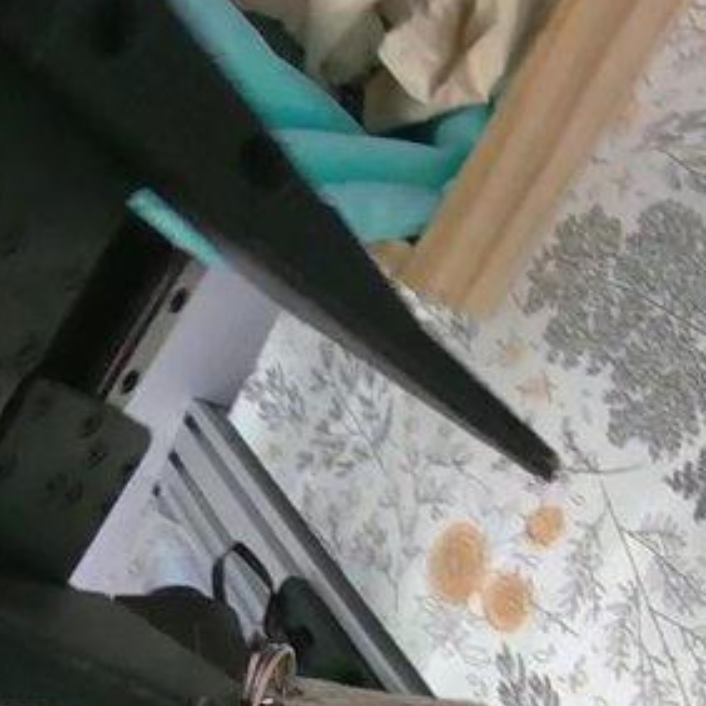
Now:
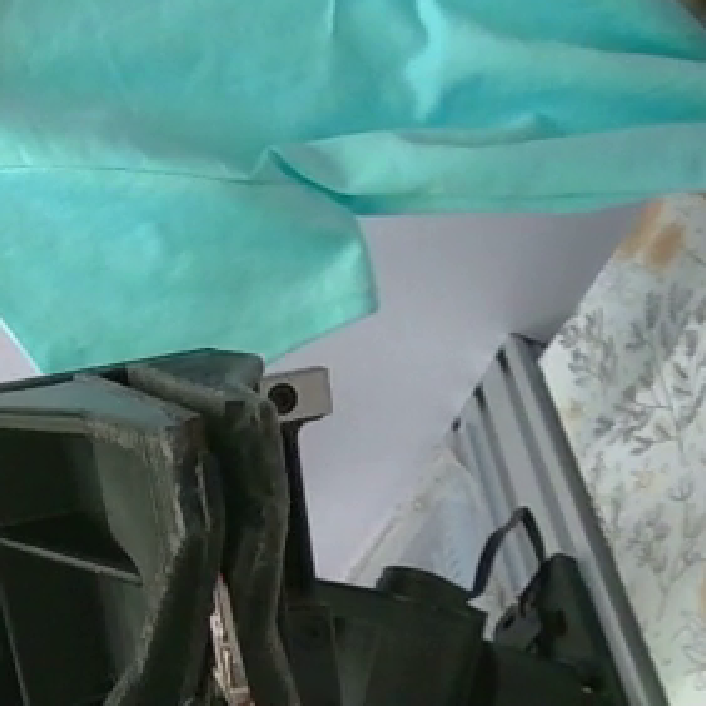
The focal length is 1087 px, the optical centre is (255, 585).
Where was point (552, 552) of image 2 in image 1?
[280, 577]
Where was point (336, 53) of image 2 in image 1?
hidden
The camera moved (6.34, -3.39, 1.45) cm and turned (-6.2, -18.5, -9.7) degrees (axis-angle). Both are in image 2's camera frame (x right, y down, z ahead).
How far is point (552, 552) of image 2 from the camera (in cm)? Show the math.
Same point in image 1: (280, 577)
Lens distortion: small
Corrected for the turn = (280, 577) rotated by (6.2, 18.5, 9.7) degrees = (658, 490)
Parallax in x = 658 - 552 = 106 px
Pixels from centre = 658 - 255 = 403 px
Depth = (focal length · move right - pixels from centre · move ahead) / parallax = (1087 · 6.34 - 403 · 1.45) / 106 = (6891.58 - 584.35) / 106 = 6307.23 / 106 = 59.5 cm
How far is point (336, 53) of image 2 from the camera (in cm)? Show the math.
Same point in image 1: hidden, so can't triangulate
Depth by eye ≈ 44.5 cm
